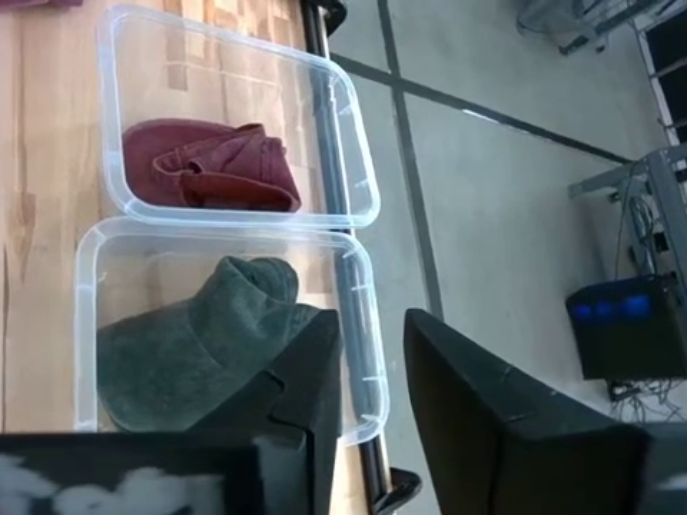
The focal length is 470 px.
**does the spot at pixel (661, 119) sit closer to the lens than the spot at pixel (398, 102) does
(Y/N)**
N.

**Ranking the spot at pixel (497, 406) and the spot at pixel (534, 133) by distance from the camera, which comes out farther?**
The spot at pixel (534, 133).

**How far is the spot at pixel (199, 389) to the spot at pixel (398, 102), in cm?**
204 centimetres.

